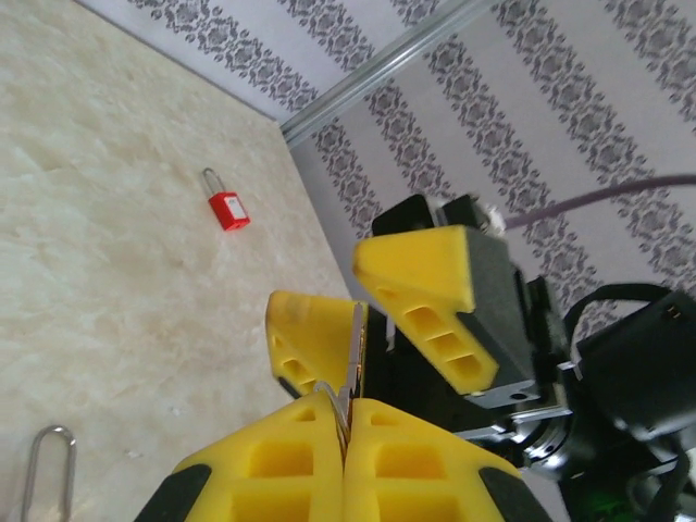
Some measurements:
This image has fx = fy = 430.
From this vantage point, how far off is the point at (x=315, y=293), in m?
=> I'd estimate 0.665 metres.
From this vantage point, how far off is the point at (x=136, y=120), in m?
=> I'd estimate 0.492 metres.
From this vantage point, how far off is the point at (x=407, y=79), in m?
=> I'd estimate 0.808 metres.
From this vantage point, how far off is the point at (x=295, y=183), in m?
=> I'd estimate 0.801 metres.
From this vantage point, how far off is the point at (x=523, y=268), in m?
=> I'd estimate 0.702 metres.
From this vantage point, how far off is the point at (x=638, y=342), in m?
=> I'd estimate 0.202 metres.
